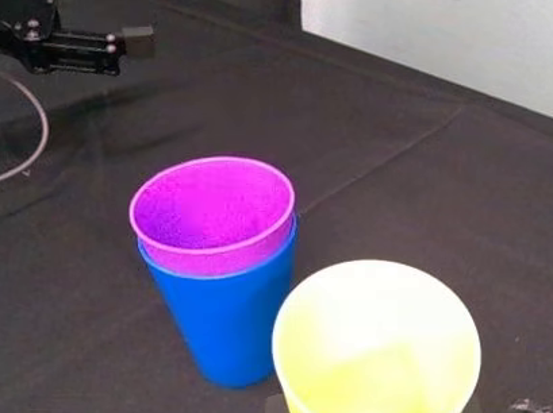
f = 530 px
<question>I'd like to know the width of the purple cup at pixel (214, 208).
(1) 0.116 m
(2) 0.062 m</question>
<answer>2</answer>
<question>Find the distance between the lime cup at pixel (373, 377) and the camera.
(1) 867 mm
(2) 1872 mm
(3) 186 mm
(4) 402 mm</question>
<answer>3</answer>
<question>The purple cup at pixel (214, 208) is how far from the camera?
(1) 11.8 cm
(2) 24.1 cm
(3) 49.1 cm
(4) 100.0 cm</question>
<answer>2</answer>
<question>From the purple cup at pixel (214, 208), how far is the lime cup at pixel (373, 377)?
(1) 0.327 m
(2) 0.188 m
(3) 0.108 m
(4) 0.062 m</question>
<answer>3</answer>
